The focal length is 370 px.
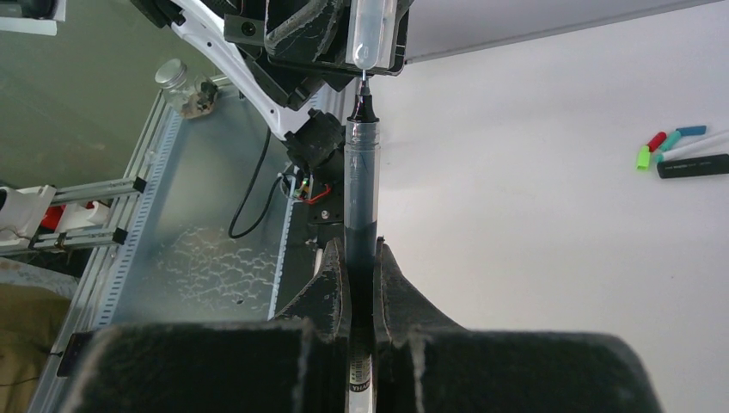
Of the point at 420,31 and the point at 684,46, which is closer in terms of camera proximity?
the point at 684,46

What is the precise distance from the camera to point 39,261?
0.97 metres

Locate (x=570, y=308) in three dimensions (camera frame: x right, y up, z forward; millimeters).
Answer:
(251, -126, 456)

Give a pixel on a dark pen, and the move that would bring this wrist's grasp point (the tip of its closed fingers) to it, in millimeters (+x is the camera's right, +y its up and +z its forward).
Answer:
(361,172), offset (0, 26, -48)

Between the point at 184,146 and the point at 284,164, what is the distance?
0.29 m

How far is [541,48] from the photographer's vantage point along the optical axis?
653 millimetres

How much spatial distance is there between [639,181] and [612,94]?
158mm

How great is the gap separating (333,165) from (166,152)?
1.564 feet

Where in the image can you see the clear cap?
(370,34)

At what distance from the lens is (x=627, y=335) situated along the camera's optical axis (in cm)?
42.5

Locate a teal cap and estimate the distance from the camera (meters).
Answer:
[670,141], 0.502 meters

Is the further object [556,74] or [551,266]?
[556,74]

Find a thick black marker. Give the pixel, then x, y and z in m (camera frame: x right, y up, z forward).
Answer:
[693, 166], at (0.421, 0.052, 0.474)

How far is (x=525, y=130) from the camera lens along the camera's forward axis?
589 millimetres

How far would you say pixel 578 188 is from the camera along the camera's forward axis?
52.0 centimetres

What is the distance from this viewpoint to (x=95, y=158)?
158.1 centimetres

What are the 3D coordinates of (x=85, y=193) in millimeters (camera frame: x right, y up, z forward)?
(-647, 31, 841)

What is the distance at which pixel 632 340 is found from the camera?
0.42m

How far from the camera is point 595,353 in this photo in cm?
3.3

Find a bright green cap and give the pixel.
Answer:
(641, 157)

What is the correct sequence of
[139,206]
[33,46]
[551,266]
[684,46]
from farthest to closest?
1. [33,46]
2. [139,206]
3. [684,46]
4. [551,266]

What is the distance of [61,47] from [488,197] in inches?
59.34
